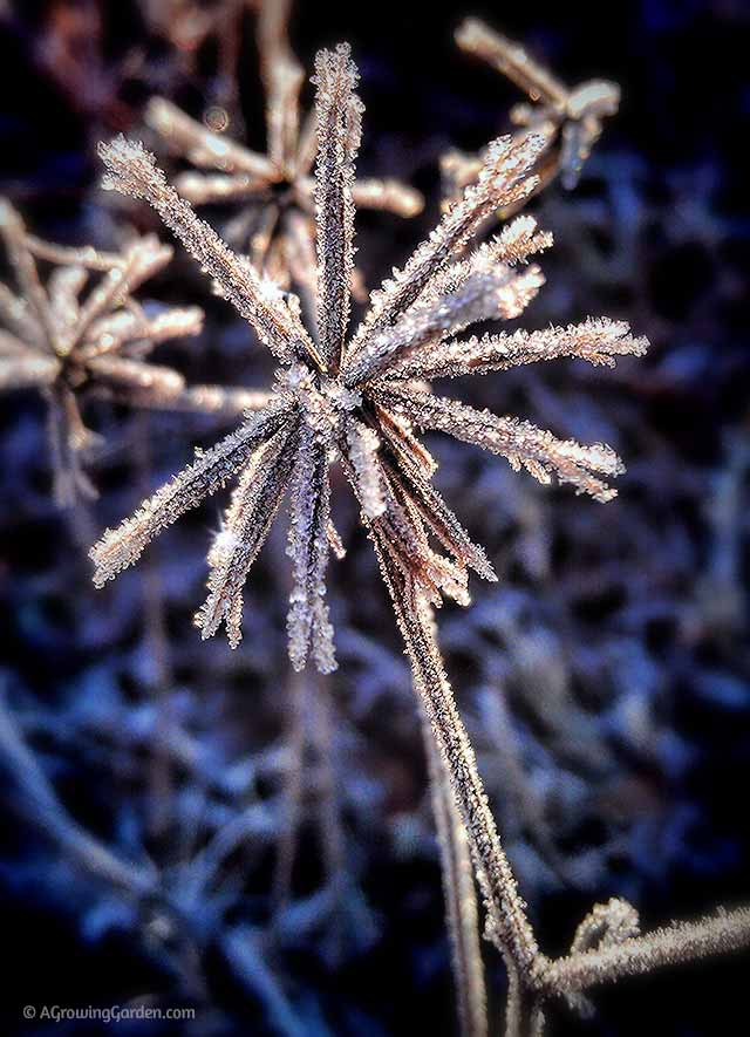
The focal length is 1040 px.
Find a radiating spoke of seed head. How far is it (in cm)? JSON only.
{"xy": [334, 193], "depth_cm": 7.4}
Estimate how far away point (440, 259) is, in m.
0.073
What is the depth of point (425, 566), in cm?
7.2
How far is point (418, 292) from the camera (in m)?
0.074
